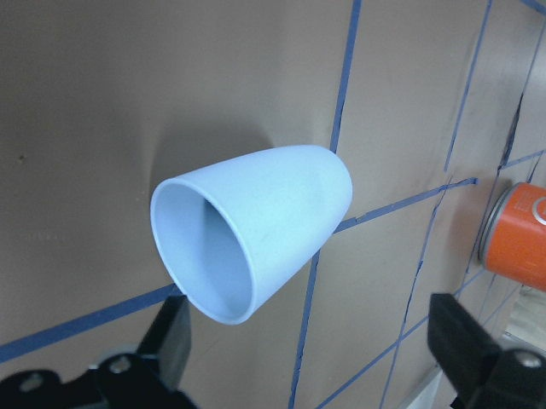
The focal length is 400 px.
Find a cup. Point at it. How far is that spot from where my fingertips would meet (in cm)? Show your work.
Where the fingertips would meet: at (308, 299), depth ≈ 15.9 cm
Cup: at (240, 221), depth ≈ 16.6 cm
Ahead = object depth - fingertip depth = 16.6 - 15.9 = 0.7 cm
Right of the fingertips ≈ -2.8 cm
Down from the fingertips ≈ -3.1 cm
Straight-line distance = √(ahead² + right² + down²) = √(0.7² + (-2.8)² + (-3.1)²) = 4.2 cm
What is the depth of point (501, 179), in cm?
69.5
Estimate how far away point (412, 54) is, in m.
0.351
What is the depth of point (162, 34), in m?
0.188
